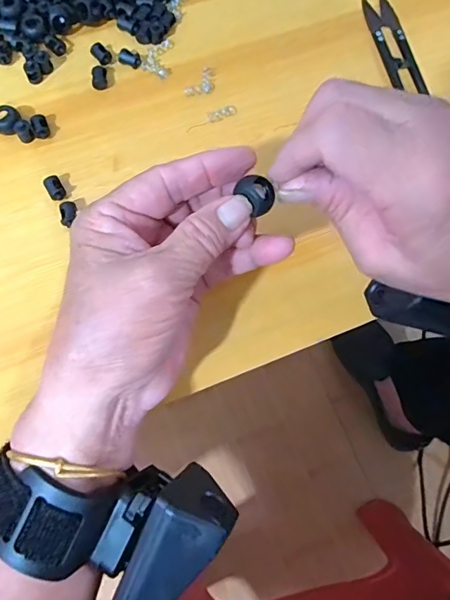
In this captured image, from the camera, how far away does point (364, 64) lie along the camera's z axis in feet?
0.969

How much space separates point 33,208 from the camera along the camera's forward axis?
24.9 cm

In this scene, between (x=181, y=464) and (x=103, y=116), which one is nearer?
(x=103, y=116)

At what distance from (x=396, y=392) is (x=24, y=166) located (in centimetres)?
56.5

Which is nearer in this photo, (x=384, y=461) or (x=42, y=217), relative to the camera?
(x=42, y=217)

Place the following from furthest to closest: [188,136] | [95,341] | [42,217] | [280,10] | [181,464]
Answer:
[181,464]
[280,10]
[188,136]
[42,217]
[95,341]

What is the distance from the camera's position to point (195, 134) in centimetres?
27.5

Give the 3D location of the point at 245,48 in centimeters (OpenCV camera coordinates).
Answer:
(1.3, -17.3, 29.5)

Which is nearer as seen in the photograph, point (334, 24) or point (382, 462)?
point (334, 24)

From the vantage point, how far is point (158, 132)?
273 mm

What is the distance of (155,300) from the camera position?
0.533 feet

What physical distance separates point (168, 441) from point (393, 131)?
23.82 inches

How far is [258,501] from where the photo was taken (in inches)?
27.58

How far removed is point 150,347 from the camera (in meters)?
0.167

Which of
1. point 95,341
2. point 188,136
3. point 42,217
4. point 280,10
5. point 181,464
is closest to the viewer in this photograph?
point 95,341

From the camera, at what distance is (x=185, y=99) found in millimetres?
278

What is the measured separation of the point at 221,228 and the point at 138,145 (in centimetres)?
12.2

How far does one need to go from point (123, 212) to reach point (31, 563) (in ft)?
0.449

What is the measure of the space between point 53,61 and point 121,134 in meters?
0.072

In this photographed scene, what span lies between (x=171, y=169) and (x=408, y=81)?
0.671 feet

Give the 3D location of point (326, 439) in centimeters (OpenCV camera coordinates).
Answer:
(15.0, 20.8, 72.5)

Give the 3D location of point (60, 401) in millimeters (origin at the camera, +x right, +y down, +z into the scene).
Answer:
(-63, 38, 169)

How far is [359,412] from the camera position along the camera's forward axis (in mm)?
740
